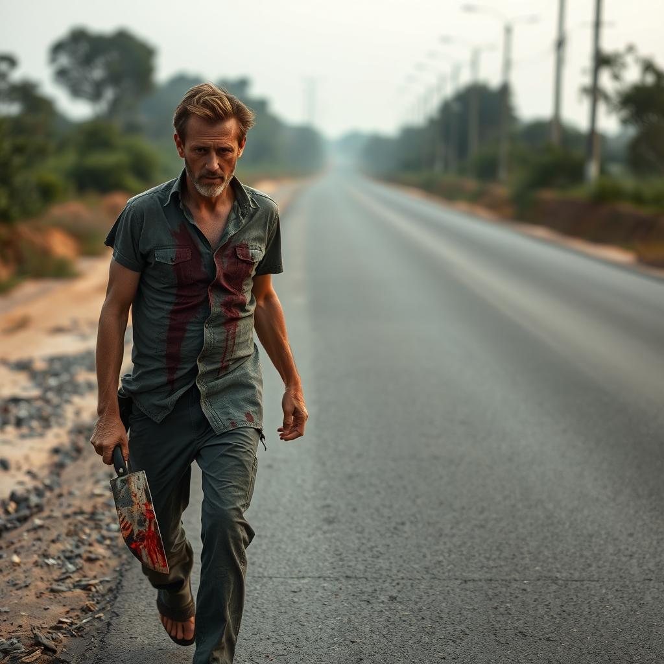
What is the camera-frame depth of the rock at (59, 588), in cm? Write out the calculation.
Edge pixels: (49, 588), (68, 588)
True span across the view ≈ 7.9 cm
Apparent span = 68 − 49 = 19 px
Focal length ≈ 1020 px
Distance = focal length × true span / apparent span = 1020 × 7.9 / 19 = 424.1 cm
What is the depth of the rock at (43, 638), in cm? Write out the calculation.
Edge pixels: (32, 629), (56, 652)
True span across the view ≈ 11.9 cm
Apparent span = √((56 − 32)² + (652 − 629)²) = 33 px
Distance = focal length × true span / apparent span = 1020 × 11.9 / 33 = 367.8 cm
